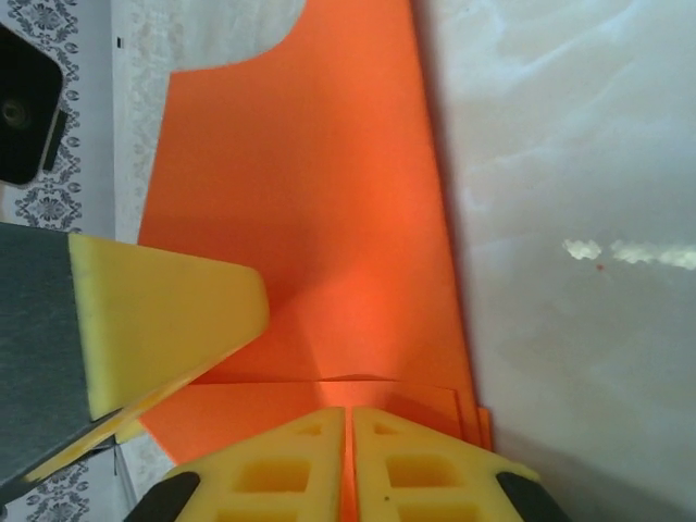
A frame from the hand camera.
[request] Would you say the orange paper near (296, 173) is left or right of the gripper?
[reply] Left.
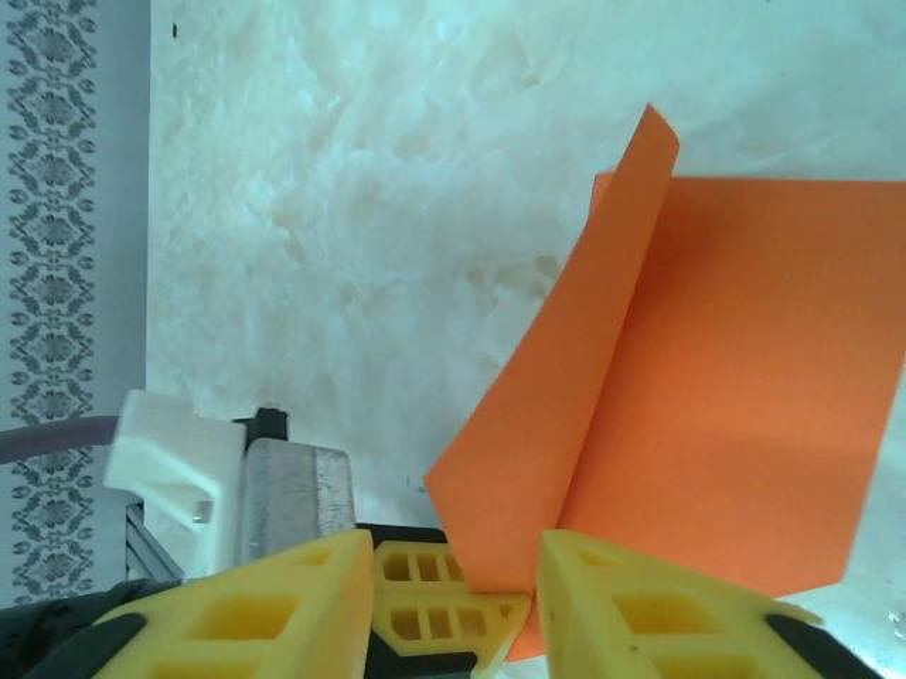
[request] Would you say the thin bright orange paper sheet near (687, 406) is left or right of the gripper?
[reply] Right.
